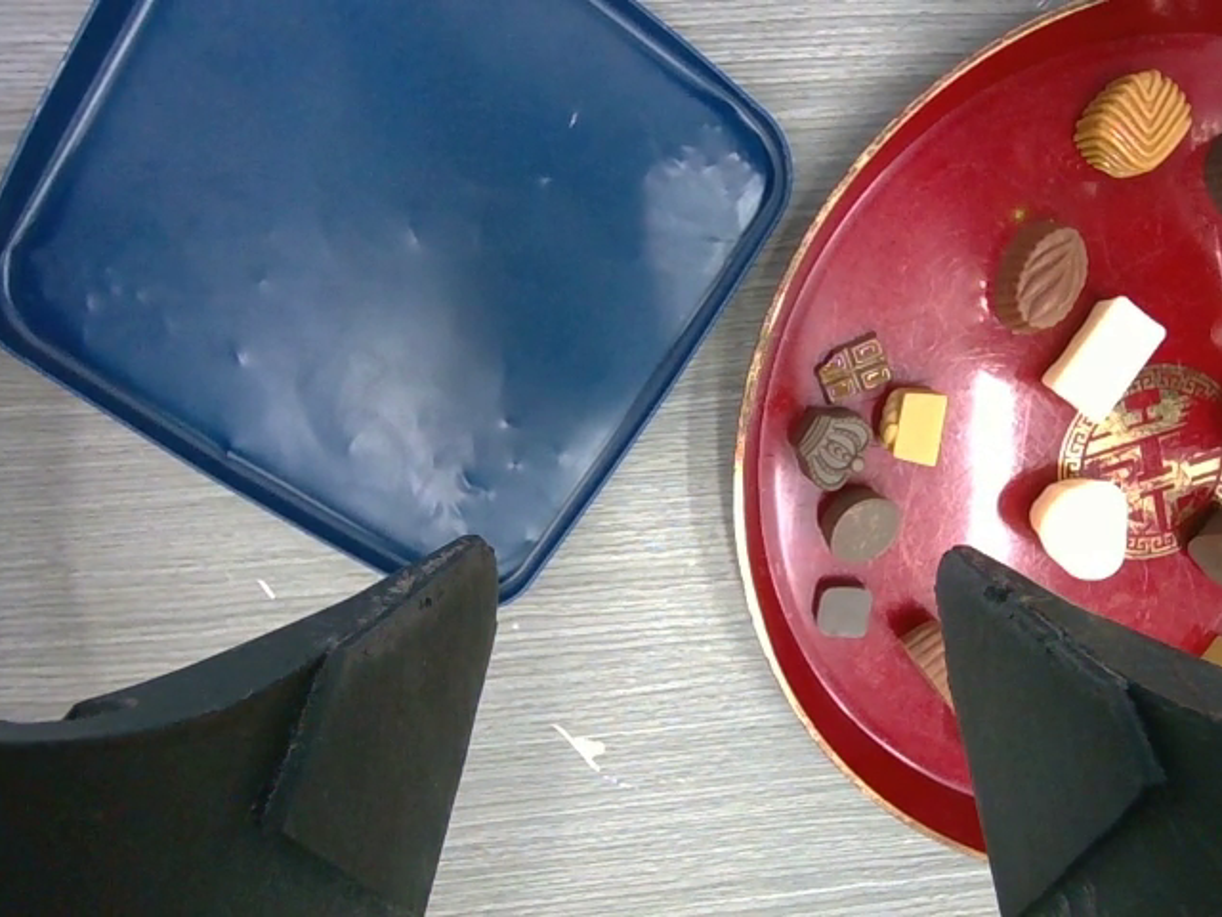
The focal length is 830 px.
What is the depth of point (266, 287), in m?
0.252
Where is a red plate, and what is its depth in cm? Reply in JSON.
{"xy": [972, 167], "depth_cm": 26.3}
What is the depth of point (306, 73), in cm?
24.1
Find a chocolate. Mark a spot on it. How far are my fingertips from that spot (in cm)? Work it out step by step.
Where the fingertips would meet: at (713, 563), depth ≈ 14.9 cm
Chocolate: at (1039, 285), depth ≈ 25.9 cm
Ahead = object depth − fingertip depth = 25.9 − 14.9 = 11.0 cm
Right of the fingertips ≈ 10.1 cm
Down from the fingertips ≈ -7.4 cm
Distance = √(ahead² + right² + down²) = √(11.0² + 10.1² + (-7.4)²) = 16.7 cm
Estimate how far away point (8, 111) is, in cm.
23.6
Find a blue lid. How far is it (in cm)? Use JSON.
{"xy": [375, 230], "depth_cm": 25.2}
